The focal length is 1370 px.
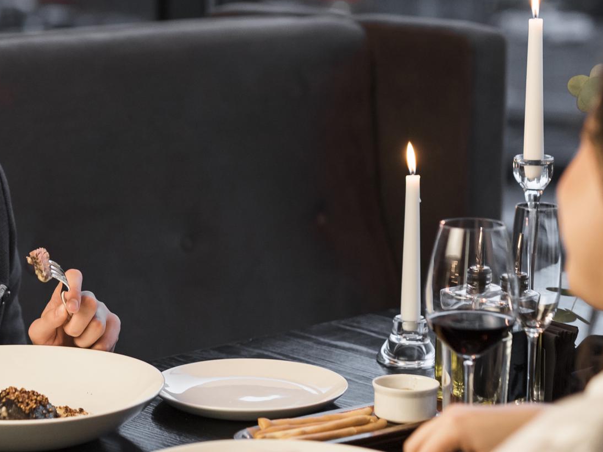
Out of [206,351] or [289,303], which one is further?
[289,303]

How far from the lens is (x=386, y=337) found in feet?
6.66

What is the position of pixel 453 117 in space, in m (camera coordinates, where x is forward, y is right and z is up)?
(3.16, 0.34, 0.25)

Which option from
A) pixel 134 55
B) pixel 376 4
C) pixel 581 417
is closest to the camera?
pixel 581 417

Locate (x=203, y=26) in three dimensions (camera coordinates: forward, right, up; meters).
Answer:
(3.03, -0.22, 0.44)

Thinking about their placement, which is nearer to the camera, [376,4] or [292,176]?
[292,176]

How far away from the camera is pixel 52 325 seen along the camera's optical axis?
1.76 m

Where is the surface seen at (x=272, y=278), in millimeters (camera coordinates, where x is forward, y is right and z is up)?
(3205, -68, -122)

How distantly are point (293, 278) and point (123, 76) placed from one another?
2.22 feet

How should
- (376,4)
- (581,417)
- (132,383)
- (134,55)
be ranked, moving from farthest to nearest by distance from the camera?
(376,4)
(134,55)
(132,383)
(581,417)

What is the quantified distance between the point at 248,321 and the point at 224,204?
0.94 feet

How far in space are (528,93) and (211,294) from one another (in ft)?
4.84

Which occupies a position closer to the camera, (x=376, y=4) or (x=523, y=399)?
(x=523, y=399)

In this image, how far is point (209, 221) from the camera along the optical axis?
3.06 m

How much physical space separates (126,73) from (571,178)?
194cm

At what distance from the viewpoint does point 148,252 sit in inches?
116

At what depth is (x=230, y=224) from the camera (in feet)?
10.2

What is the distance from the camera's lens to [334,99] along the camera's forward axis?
3277 millimetres

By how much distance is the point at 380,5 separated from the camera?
4124 mm

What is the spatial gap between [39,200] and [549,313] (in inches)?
55.5

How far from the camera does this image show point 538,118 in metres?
1.73

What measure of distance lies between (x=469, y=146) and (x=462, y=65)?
19 cm

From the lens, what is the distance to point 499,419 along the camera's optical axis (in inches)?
48.7
